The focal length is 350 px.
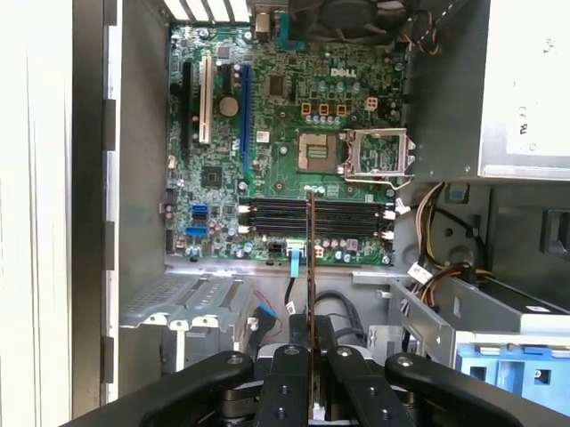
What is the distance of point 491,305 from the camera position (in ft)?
0.892

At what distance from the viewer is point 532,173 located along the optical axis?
0.231m

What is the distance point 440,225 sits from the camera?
1.264 ft

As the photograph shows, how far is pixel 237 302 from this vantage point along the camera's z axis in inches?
11.86

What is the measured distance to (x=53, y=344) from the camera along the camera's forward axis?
403 mm

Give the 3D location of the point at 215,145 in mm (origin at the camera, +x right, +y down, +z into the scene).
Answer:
(-73, -76, 370)

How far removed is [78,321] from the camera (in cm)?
22.4

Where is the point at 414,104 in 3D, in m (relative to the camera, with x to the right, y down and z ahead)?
(0.131, -0.115, 0.357)

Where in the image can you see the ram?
(311, 258)

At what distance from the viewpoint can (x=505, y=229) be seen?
1.169 ft

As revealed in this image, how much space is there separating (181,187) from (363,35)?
0.751 feet

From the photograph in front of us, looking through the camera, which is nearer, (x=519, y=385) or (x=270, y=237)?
(x=519, y=385)

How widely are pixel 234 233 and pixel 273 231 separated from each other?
1.63 inches

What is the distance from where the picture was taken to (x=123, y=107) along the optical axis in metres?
0.277

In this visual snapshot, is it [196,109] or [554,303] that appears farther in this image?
[196,109]

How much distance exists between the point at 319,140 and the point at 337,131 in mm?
21

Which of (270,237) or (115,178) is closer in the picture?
(115,178)

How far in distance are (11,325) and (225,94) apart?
360 mm
